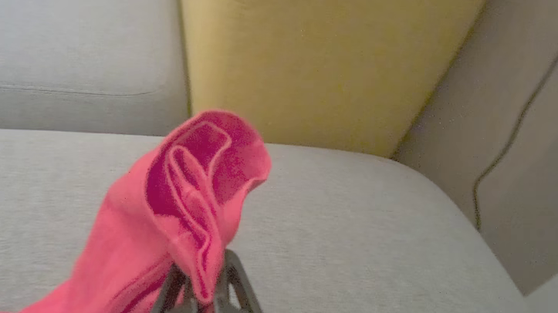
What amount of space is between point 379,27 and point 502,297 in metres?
0.316

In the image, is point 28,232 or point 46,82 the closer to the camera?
point 28,232

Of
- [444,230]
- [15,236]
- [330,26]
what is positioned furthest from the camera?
[330,26]

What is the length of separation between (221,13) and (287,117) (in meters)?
0.161

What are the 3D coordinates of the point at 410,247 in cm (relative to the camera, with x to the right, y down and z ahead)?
(12.0, 8.5, 37.0)

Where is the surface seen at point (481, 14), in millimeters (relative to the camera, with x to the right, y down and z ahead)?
(228, -159, 517)

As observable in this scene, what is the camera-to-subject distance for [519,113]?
0.458 meters

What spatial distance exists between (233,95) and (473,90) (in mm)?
284

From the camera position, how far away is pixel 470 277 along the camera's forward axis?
35.5 cm

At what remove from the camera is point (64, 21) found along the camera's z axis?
60.2 centimetres

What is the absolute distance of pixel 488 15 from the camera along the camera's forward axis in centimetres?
50.6

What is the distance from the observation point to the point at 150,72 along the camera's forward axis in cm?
59.7

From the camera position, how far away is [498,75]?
1.595 ft

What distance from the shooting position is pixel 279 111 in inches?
21.37

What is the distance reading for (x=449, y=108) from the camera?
55.1cm

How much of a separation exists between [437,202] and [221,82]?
0.951 feet

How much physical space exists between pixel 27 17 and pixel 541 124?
69.4 cm

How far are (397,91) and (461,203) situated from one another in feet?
0.552

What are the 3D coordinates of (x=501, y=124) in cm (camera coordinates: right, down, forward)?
(23.7, -3.1, 47.3)

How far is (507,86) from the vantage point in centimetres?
47.4

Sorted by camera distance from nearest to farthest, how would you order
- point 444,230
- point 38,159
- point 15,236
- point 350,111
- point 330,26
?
1. point 15,236
2. point 38,159
3. point 444,230
4. point 330,26
5. point 350,111

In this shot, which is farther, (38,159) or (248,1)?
(248,1)

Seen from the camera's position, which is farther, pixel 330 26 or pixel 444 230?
pixel 330 26
